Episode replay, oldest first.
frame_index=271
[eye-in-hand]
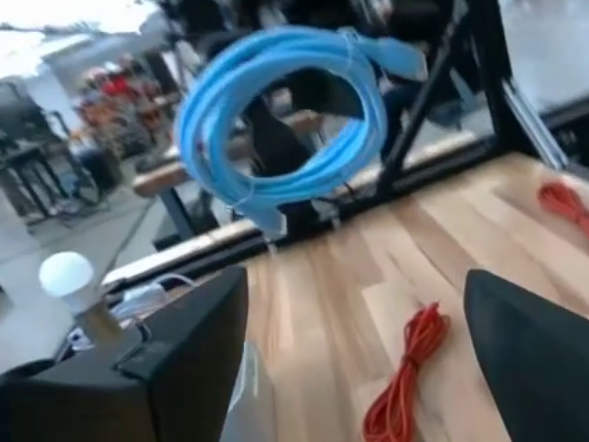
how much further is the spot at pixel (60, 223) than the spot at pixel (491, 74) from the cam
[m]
It's 4.718 m farther away.

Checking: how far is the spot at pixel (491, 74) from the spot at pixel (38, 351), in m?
That's roughly 3.134 m.

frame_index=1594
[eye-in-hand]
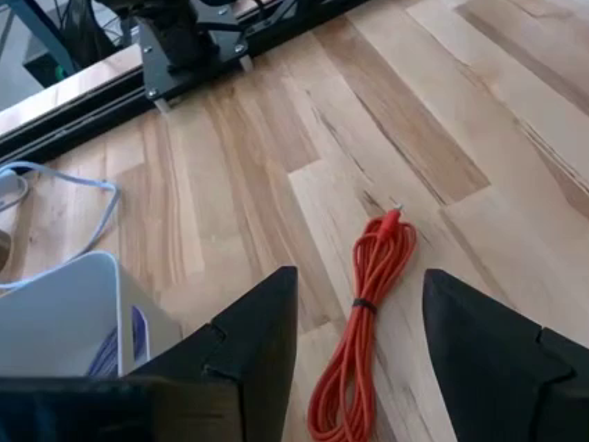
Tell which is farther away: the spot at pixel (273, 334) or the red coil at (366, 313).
The red coil at (366, 313) sits farther back.

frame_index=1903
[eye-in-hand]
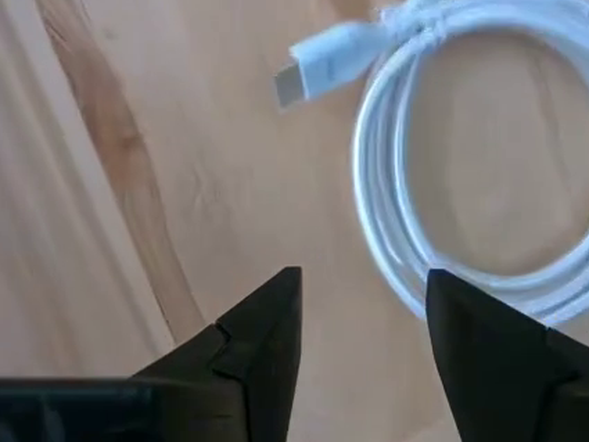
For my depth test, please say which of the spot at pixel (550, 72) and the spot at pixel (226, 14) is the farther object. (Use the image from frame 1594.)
The spot at pixel (226, 14) is more distant.

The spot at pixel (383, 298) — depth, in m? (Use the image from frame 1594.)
0.290 m or so.

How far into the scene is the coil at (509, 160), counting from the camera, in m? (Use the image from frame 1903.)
Its depth is about 0.193 m.

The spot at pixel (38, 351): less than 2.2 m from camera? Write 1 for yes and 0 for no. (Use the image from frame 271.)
0

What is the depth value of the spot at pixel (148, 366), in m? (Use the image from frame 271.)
About 0.063 m.

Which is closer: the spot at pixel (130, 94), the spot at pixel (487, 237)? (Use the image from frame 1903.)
Pretty sure it's the spot at pixel (130, 94).

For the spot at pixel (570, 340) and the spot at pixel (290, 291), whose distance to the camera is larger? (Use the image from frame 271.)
The spot at pixel (290, 291) is farther.

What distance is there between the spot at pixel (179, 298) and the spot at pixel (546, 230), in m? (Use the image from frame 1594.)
The distance is about 0.267 m.

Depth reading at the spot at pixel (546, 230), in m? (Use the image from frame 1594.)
The spot at pixel (546, 230) sits about 0.274 m away.

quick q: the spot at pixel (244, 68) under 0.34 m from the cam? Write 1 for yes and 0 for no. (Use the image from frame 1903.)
1

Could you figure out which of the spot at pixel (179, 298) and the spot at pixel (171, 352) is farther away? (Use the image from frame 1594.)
The spot at pixel (179, 298), it's more distant.

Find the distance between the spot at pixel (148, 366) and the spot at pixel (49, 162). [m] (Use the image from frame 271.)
approx 5.780 m

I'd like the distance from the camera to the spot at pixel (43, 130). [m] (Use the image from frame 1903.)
That's 0.156 m.

